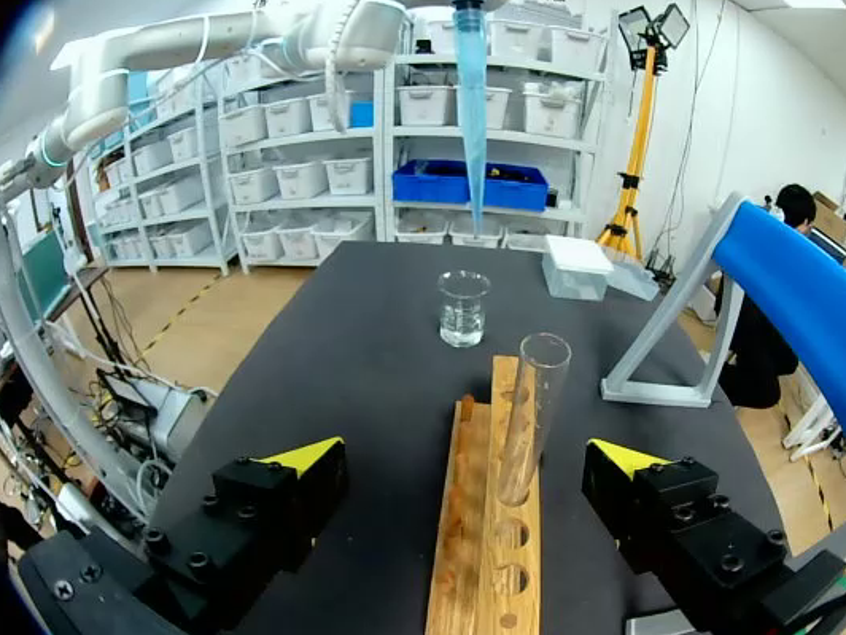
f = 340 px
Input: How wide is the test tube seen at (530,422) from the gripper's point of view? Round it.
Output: 2 centimeters
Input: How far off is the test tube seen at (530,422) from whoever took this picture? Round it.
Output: 14 centimeters
